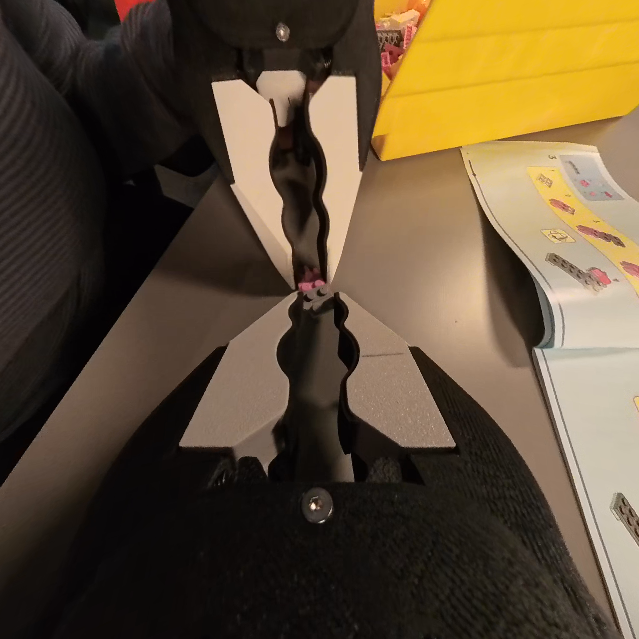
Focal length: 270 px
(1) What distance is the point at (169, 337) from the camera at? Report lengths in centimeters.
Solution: 15.2 centimeters
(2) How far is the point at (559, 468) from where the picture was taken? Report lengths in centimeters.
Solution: 14.1 centimeters
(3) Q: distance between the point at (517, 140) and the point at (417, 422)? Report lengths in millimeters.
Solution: 292 millimeters
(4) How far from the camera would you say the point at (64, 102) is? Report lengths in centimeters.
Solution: 19.3 centimeters
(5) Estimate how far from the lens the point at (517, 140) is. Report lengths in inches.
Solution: 9.4 inches
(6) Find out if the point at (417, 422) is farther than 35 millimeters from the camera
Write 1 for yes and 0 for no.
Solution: 1
